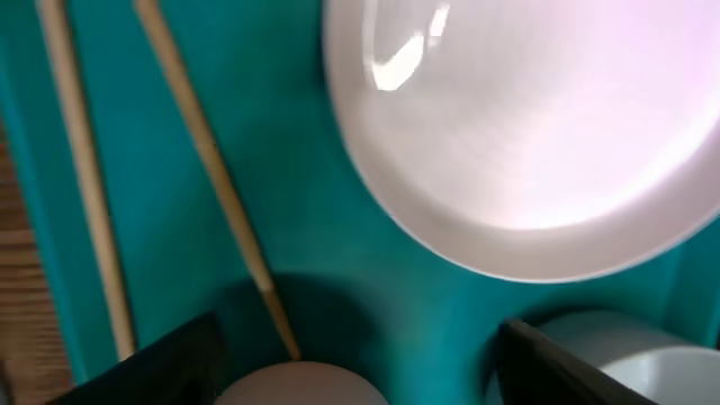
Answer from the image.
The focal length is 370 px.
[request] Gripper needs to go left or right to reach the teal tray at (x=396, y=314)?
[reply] Right
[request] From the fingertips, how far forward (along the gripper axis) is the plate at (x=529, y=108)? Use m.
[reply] Roughly 0.077 m
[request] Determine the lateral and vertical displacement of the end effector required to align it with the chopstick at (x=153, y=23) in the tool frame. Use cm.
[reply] 7.4 cm to the left and 7.3 cm up
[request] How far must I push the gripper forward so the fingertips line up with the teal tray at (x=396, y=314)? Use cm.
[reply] Roughly 6.6 cm
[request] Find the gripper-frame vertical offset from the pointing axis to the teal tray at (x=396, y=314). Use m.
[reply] 0.055 m down
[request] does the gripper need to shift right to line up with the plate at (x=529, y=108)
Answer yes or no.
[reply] Yes
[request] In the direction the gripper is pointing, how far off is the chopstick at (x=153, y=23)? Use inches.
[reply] Roughly 2.9 in
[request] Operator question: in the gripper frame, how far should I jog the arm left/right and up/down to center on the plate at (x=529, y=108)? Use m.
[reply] 0.068 m to the right and 0.042 m up
